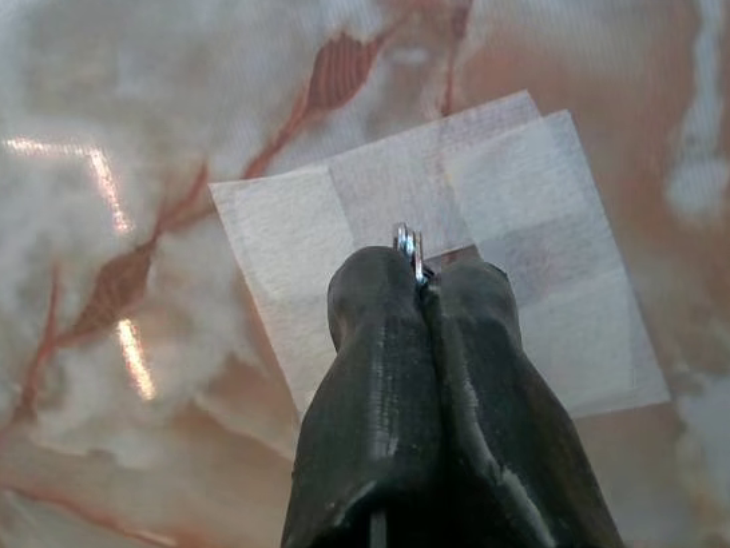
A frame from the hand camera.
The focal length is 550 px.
point (x=153, y=321) depth (from camera): 6.6 in
point (x=404, y=99) depth value: 5.6 in
depth to point (x=631, y=245): 5.6 in
point (x=234, y=516) rearward offset from point (x=580, y=463): 4.7 in
